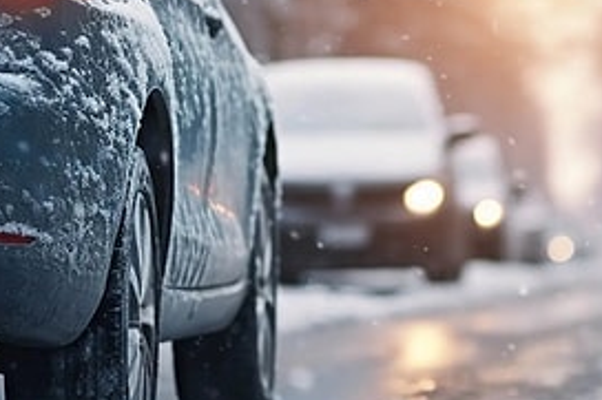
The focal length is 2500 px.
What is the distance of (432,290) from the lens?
22537 millimetres

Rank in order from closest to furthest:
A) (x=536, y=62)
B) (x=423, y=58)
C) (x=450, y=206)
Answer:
1. (x=450, y=206)
2. (x=423, y=58)
3. (x=536, y=62)

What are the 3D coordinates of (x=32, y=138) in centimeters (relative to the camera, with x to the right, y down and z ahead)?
(-58, -13, 541)

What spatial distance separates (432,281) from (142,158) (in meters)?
16.9

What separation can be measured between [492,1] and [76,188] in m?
43.0

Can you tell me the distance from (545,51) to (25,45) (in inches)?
2159

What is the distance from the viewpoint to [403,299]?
2016 centimetres

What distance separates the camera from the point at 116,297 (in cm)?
589

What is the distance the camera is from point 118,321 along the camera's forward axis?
5887 mm

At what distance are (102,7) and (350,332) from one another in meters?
9.69

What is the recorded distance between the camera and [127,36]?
5.81m

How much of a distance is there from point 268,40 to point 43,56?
2954 cm

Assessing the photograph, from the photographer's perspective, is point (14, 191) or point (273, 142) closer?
point (14, 191)

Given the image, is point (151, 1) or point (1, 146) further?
point (151, 1)

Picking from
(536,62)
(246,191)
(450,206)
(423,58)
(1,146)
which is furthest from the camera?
(536,62)

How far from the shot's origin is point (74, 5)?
218 inches

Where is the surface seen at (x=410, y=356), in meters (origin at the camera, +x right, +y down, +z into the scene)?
(0.55, 0.78, 12.44)

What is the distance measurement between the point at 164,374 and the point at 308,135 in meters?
9.37

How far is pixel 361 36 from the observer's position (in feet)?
137

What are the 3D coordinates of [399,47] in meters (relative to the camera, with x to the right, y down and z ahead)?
(1.84, -2.85, 46.67)

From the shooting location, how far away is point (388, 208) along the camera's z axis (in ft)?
65.5

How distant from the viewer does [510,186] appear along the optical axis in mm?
32226

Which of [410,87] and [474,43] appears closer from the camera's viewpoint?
[410,87]
